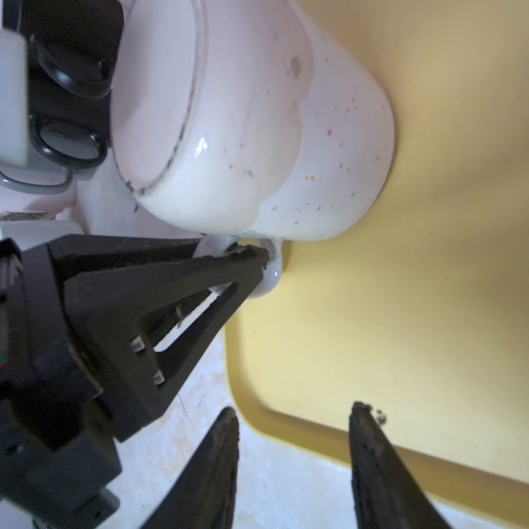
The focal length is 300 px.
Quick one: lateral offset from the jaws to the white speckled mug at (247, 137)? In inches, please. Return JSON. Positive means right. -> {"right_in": -0.5}
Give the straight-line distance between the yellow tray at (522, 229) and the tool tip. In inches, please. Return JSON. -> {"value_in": 4.2}
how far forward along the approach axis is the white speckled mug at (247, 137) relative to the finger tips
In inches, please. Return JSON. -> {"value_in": 1.2}
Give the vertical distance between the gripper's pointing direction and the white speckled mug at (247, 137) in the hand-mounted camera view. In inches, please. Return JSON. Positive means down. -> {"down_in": -3.0}
